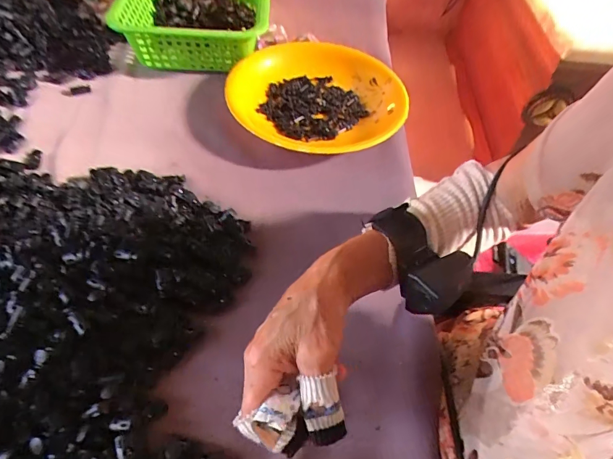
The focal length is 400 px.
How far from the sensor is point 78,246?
0.37 m

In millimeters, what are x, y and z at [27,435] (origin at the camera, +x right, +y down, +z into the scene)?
(-206, 152, 296)

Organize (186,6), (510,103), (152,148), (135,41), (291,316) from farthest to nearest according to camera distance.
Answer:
(510,103)
(186,6)
(135,41)
(152,148)
(291,316)

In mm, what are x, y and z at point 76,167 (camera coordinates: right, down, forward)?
(-280, -75, 488)

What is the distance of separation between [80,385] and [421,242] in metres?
0.30

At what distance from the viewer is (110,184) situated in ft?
1.48

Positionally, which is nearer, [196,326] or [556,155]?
[556,155]

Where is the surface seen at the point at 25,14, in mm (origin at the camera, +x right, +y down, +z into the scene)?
(-426, -326, 608)

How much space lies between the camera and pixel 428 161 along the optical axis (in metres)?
2.02

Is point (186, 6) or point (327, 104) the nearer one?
point (327, 104)

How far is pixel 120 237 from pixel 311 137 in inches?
11.08

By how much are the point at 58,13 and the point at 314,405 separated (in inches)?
29.10

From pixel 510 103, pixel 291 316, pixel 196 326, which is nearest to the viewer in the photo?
pixel 291 316

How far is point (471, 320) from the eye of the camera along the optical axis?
1.356 feet

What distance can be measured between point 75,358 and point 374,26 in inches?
33.26

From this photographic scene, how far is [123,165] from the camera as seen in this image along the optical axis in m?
0.48

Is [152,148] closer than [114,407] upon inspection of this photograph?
No

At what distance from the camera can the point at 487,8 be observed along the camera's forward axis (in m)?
1.42

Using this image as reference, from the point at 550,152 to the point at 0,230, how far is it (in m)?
0.51

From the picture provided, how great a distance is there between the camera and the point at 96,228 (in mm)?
379

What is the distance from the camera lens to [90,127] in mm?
519

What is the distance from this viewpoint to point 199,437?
0.32 m

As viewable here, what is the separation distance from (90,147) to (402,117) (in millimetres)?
402
